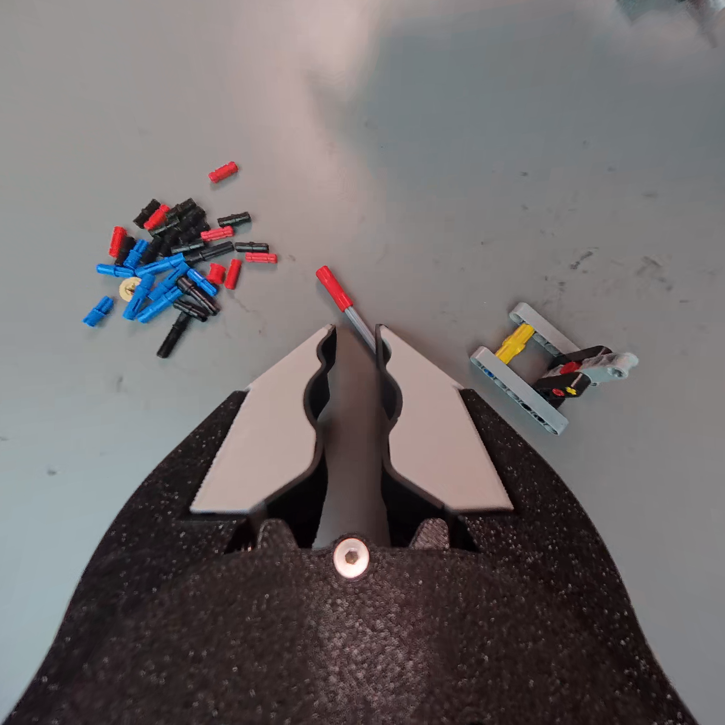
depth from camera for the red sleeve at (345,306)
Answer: Relative to the camera, the red sleeve at (345,306) sits at a depth of 5.9 inches.
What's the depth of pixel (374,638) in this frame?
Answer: The picture puts pixel (374,638) at a depth of 1.7 inches.
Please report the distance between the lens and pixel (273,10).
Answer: Seen from the camera, pixel (273,10) lies at a depth of 7.2 inches.
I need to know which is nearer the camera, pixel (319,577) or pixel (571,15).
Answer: Weighing pixel (319,577) against pixel (571,15) for camera distance, the nearer is pixel (319,577).
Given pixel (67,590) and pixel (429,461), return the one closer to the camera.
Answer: Depth-wise, of pixel (67,590) and pixel (429,461), the nearer is pixel (429,461).
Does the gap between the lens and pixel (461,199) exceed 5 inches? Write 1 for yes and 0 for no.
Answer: 1
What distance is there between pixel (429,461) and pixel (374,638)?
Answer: As the crow flies, pixel (429,461) to pixel (374,638) is 1.5 inches.
